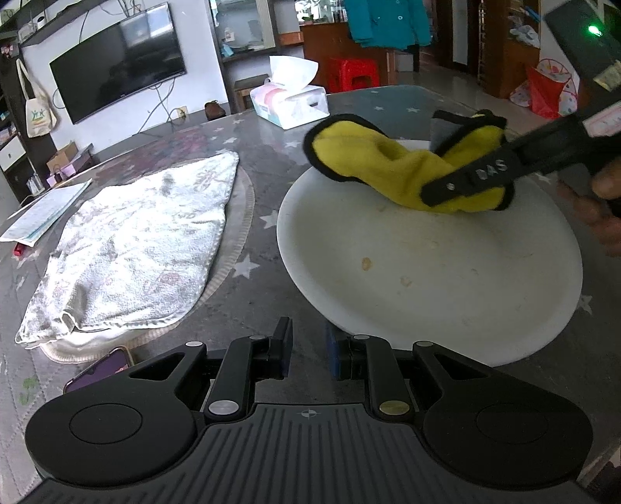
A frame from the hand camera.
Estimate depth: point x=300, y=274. The depth is 16.4 centimetres.
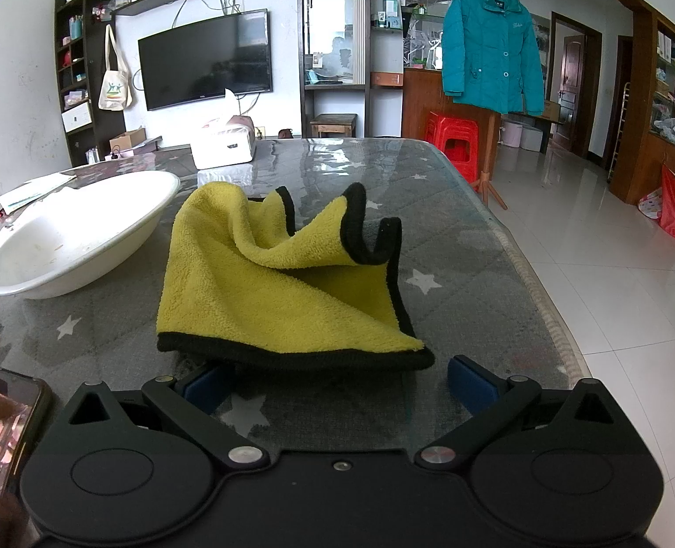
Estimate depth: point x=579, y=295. The depth is 129.4 centimetres.
